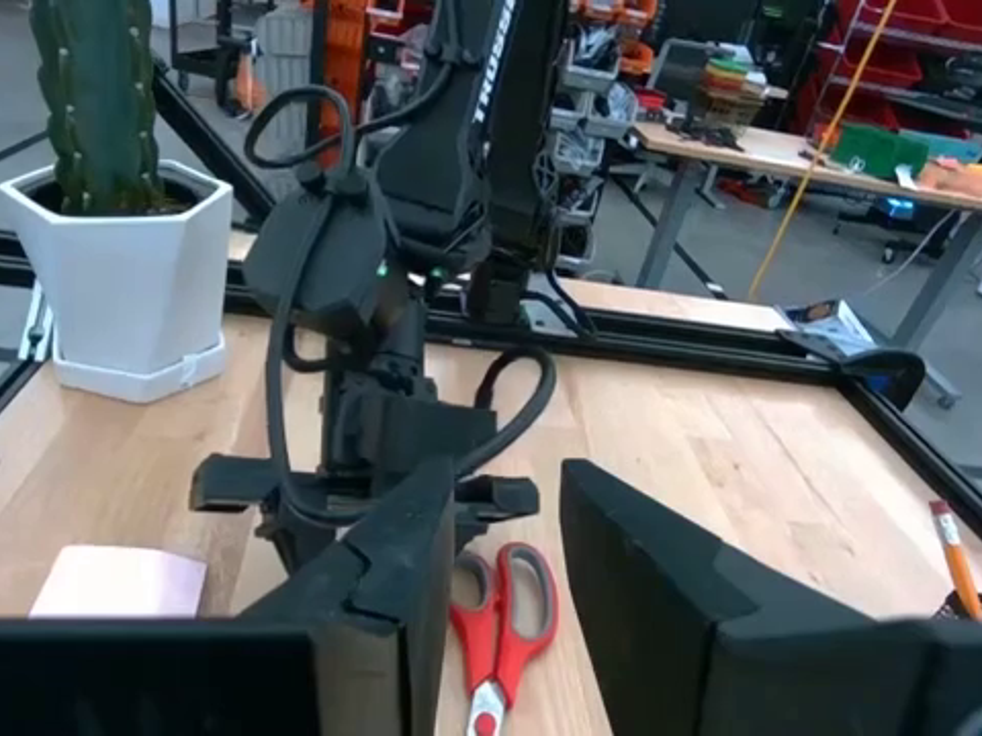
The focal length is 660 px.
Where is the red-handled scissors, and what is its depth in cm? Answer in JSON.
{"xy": [500, 645], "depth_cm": 34.6}
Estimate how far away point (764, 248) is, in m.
3.55
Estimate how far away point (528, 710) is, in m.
0.33
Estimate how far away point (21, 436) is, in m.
0.43
